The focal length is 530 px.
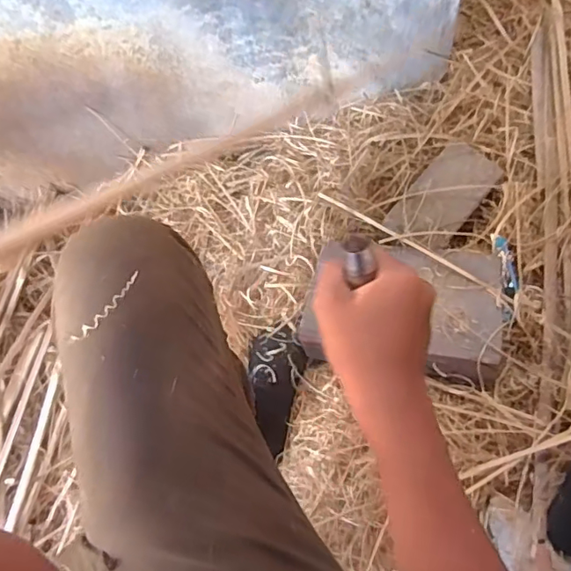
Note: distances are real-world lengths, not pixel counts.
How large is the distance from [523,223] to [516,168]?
0.124 meters

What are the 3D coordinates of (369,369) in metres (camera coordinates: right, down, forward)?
(0.058, 0.058, 0.362)

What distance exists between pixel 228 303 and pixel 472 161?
1.524 feet

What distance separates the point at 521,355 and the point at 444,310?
0.134 metres

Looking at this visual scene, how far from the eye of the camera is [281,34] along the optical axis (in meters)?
0.855

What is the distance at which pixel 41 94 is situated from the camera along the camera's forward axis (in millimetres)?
880

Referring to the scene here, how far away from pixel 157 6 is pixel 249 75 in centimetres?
18.2

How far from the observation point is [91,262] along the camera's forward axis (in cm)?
44.1

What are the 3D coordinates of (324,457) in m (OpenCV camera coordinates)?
(0.055, 0.238, 0.734)

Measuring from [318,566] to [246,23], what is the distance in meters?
0.750

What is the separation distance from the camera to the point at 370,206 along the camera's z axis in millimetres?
885

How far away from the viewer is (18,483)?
0.796 meters

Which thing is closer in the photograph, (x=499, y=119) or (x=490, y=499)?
(x=490, y=499)

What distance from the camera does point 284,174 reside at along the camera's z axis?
973mm

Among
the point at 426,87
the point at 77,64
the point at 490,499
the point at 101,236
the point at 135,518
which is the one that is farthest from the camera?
the point at 426,87

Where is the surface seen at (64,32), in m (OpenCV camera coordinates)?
(-0.319, -0.366, 0.792)

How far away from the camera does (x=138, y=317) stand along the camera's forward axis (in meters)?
0.428

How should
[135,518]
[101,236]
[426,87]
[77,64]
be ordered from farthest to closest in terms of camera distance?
[426,87] → [77,64] → [101,236] → [135,518]

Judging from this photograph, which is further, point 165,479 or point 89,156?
point 89,156

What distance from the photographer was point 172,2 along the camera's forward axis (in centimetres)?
78.2

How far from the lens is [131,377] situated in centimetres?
41.6

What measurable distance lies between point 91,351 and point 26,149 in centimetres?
70.1
